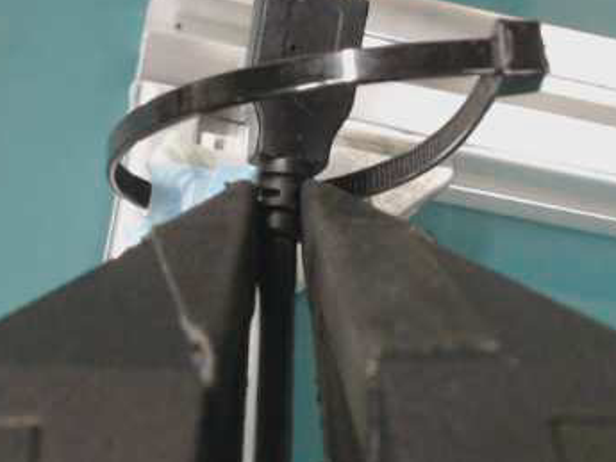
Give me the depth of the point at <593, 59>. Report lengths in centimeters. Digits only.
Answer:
21.4
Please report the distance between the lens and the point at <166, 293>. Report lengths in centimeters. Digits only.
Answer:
10.1
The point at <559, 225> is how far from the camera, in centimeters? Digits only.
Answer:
23.1
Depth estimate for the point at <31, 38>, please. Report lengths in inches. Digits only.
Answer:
8.7
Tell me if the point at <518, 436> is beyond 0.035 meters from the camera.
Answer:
Yep.
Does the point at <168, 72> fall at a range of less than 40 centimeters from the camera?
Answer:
Yep.
